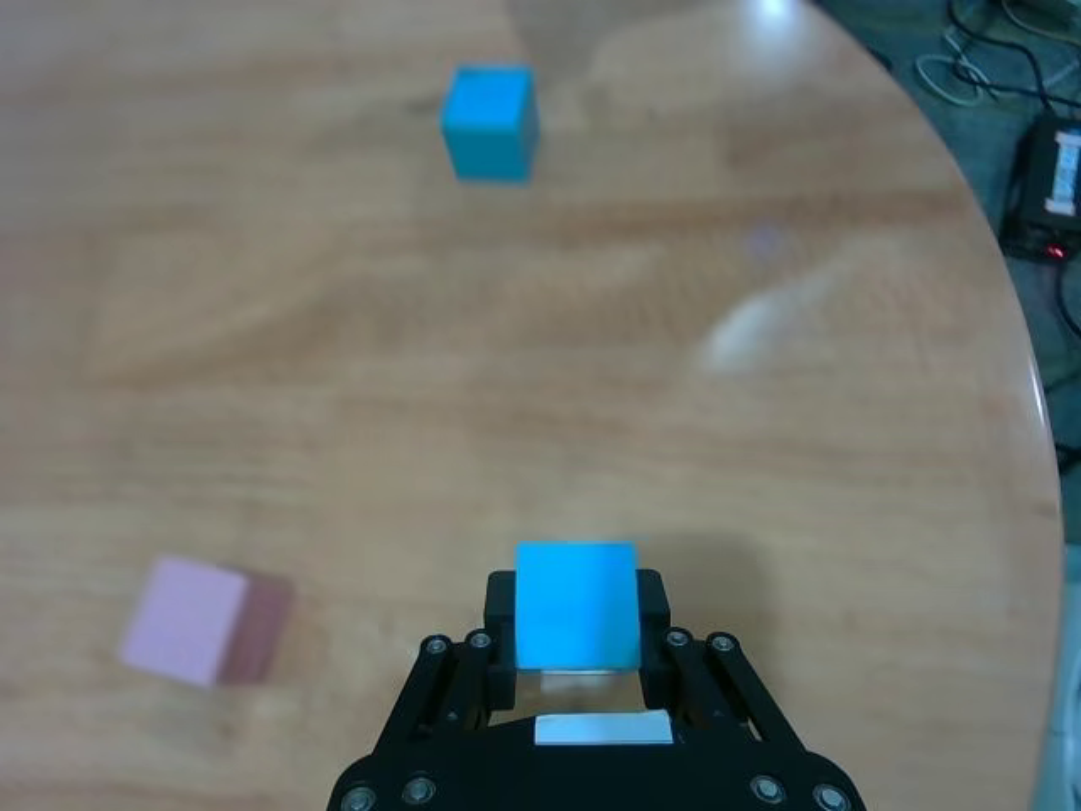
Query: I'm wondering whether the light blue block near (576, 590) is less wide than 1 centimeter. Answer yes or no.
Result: no
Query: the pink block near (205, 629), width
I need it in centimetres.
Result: around 4.0 centimeters
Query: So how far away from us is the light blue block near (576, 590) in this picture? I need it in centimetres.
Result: around 15.8 centimeters
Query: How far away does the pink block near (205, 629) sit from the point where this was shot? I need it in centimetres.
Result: around 18.3 centimeters
